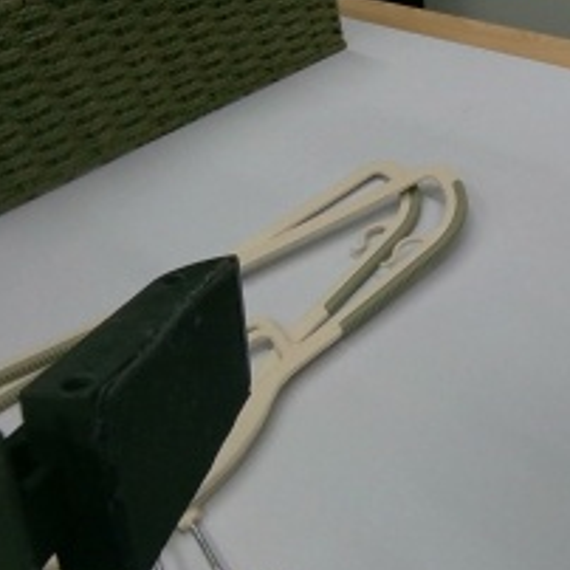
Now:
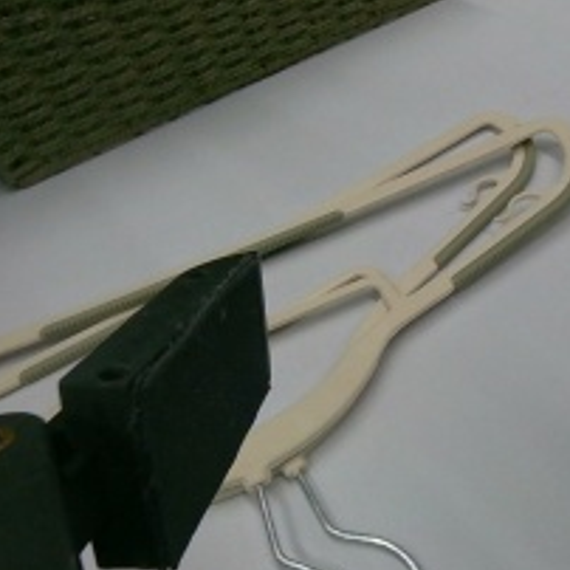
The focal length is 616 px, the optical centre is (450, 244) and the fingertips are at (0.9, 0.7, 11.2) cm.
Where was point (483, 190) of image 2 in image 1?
[372, 236]
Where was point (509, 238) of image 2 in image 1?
[394, 281]
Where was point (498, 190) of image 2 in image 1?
[385, 236]
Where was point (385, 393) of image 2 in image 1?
[278, 439]
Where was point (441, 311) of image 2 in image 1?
[331, 356]
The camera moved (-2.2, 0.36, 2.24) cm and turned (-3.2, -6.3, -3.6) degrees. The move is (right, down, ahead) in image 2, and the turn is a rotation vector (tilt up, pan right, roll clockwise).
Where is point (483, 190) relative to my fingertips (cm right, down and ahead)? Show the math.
Same point in image 1: (372, 236)
Lens distortion: small
With the camera's turn undone = (372, 236) rotated by (3.2, 6.3, 3.6) degrees = (442, 199)
Parallax in x = 442 - 483 = -41 px
Pixels from centre = 442 - 450 = -8 px
Depth = (focal length * move right - pixels from centre * move ahead) / parallax = (616 * (-2.2) - (-8) * 2.24) / (-41) = (-1355.2 - (-17.92)) / (-41) = -1337.28 / (-41) = 32.6 cm
Right of the camera = (x - centre x) * depth / focal length = (483 - 450) * 32.6 / 616 = 1.7 cm
Down from the camera = (y - centre y) * depth / focal length = (190 - 244) * 32.6 / 616 = -2.9 cm
Offset = (right, down, depth) - fingertips = (1.7, -2.9, 32.6) - (0.9, 0.7, 11.2) = (0.8, -3.6, 21.4) cm
Between the fingers? no
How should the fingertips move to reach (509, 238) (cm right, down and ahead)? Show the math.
Same point in image 1: (394, 281)
Lens distortion: small
With the camera's turn undone = (394, 281) rotated by (3.2, 6.3, 3.6) degrees = (461, 245)
Parallax in x = 461 - 509 = -48 px
Pixels from centre = 461 - 450 = 11 px
Depth = (focal length * move right - pixels from centre * move ahead) / parallax = (616 * (-2.2) - 11 * 2.24) / (-48) = (-1355.2 - 24.64) / (-48) = -1379.84 / (-48) = 28.7 cm
Right of the camera = (x - centre x) * depth / focal length = (509 - 450) * 28.7 / 616 = 2.7 cm
Down from the camera = (y - centre y) * depth / focal length = (238 - 244) * 28.7 / 616 = -0.3 cm
Offset = (right, down, depth) - fingertips = (2.7, -0.3, 28.7) - (0.9, 0.7, 11.2) = (1.8, -1.0, 17.5) cm
Between the fingers? no
